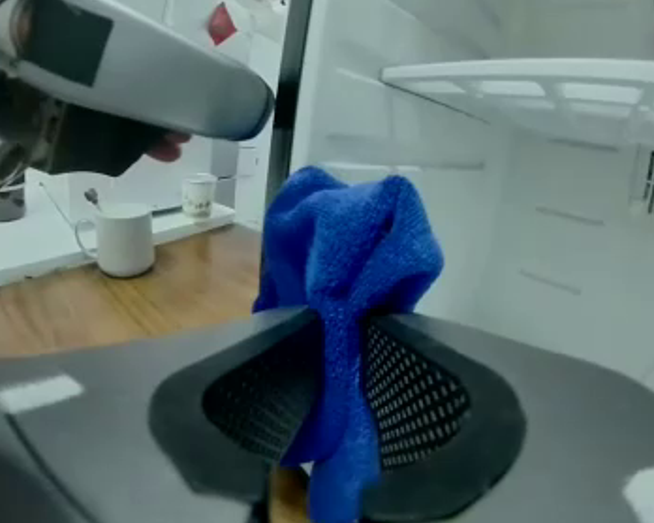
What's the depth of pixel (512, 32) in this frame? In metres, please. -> Looks like 0.162 m.
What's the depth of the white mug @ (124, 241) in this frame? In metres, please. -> Looks like 0.355 m.
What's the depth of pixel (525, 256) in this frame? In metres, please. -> Looks like 0.228 m.
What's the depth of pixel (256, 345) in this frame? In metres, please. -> Looks like 0.086 m.
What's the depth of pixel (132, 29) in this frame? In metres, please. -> Looks like 0.053 m.
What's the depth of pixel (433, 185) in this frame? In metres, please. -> Looks like 0.168 m.
